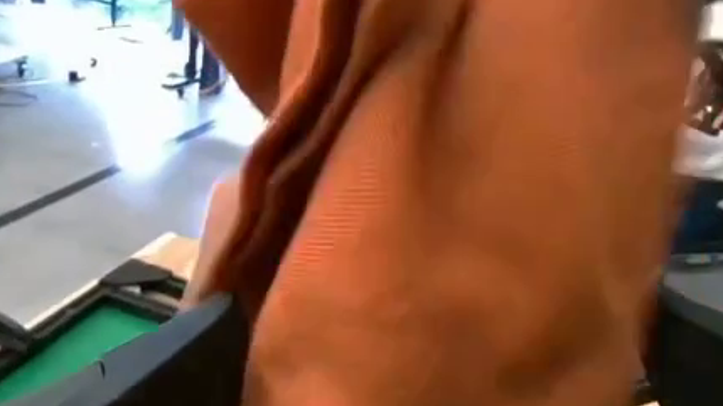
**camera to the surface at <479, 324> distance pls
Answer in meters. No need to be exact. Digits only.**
0.09

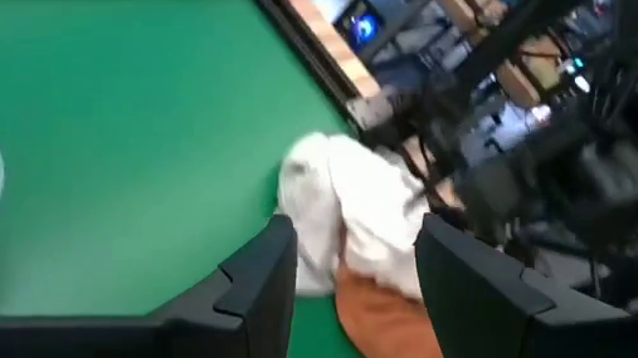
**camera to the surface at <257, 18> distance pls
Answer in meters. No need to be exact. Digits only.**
0.71

